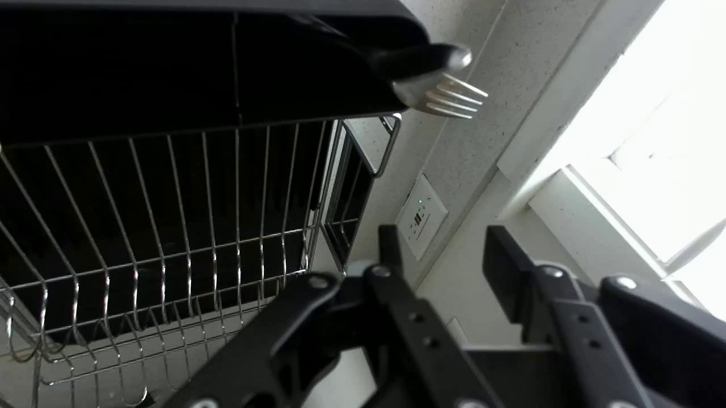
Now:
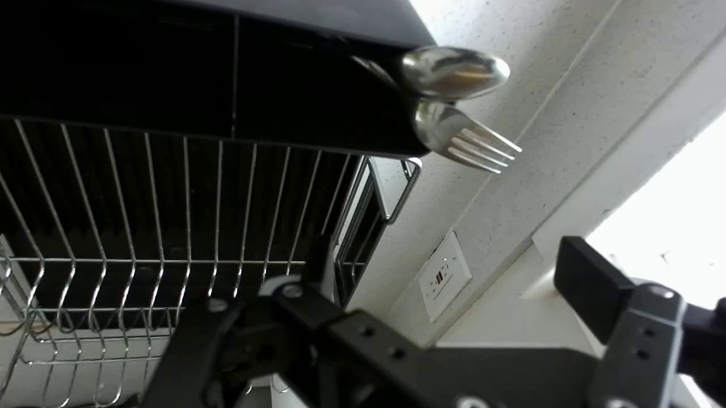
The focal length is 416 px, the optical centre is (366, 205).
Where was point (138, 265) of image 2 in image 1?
[138, 266]
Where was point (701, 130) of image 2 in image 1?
[630, 41]
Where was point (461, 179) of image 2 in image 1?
[423, 124]
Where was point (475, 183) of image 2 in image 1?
[436, 125]
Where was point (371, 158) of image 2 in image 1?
[345, 120]
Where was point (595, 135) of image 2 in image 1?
[539, 60]
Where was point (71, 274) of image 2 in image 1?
[76, 289]
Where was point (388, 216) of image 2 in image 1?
[375, 170]
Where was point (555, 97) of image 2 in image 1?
[497, 30]
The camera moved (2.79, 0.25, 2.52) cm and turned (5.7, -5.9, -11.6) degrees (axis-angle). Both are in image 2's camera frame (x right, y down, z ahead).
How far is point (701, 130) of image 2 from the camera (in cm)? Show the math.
Match in image 1: (630, 41)
Lens distortion: small
Corrected for the turn = (630, 41) rotated by (-5.7, 5.9, 11.6) degrees = (711, 139)
Parallax in x = 711 - 701 = 10 px
Pixels from centre = 711 - 366 = 345 px
Depth = (focal length * move right - pixels from centre * move ahead) / parallax = (416 * 2.79 - 345 * 2.52) / 10 = (1160.64 - 869.4) / 10 = 291.24 / 10 = 29.1 cm
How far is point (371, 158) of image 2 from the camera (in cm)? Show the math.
Match in image 1: (345, 120)
Lens distortion: small
Corrected for the turn = (345, 120) rotated by (-5.7, 5.9, 11.6) degrees = (401, 164)
Parallax in x = 401 - 371 = 30 px
Pixels from centre = 401 - 366 = 35 px
Depth = (focal length * move right - pixels from centre * move ahead) / parallax = (416 * 2.79 - 35 * 2.52) / 30 = (1160.64 - 88.2) / 30 = 1072.44 / 30 = 35.7 cm
